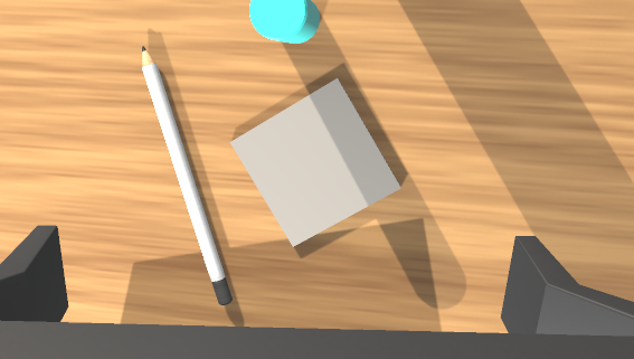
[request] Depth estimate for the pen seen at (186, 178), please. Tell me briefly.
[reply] It's 326 millimeters away.
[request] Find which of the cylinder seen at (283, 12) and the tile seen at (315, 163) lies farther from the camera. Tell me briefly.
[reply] The tile, by depth.
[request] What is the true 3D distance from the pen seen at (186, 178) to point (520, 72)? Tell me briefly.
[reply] ~169 millimeters
